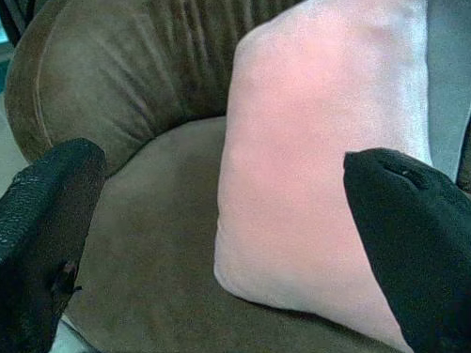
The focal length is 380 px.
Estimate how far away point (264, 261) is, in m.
0.43
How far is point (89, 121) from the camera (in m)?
0.68
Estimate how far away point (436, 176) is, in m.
0.08
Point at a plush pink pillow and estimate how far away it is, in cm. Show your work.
Pixel: (330, 80)
Opposite edges: (228, 125), (428, 145)
Apparent size = sqrt((428 - 228)^2 + (145 - 125)^2) = 201 px
True size: about 22.2 cm
Depth = focal length * true size / apparent size = 380 * 22.2 / 201 = 42.0 cm
